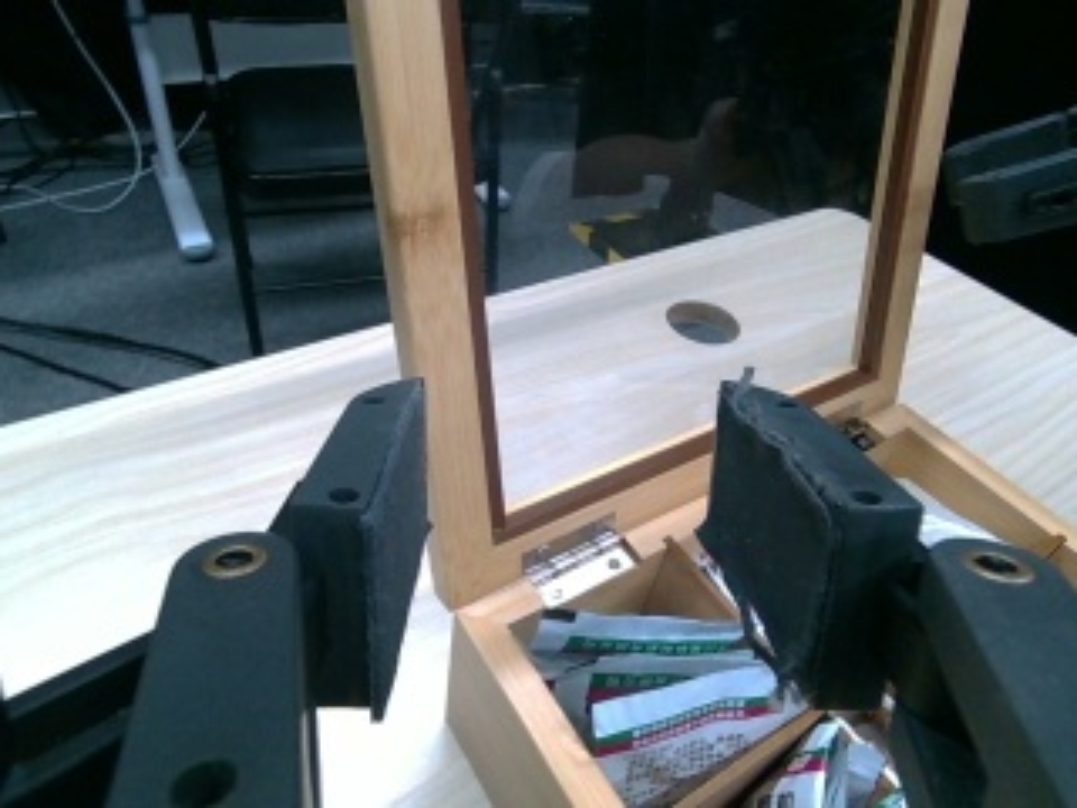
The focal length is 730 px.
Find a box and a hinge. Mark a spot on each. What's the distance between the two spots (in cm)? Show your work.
Box: pixel (519, 503), depth ≈ 23.9 cm
Hinge: pixel (583, 560), depth ≈ 24.7 cm
Difference in the image plane ≈ 3.0 cm
Depth difference = 24.7 − 23.9 = 0.8 cm
Straight-line distance = √(difference in the image plane² + depth difference²) = √(3.0² + 0.8²) = 3.1 cm
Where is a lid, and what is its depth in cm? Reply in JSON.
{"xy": [708, 149], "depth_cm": 23.1}
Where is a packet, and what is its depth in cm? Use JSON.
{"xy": [668, 732], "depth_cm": 20.4}
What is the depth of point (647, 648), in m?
0.219
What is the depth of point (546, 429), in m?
0.236
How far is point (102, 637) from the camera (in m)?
0.288
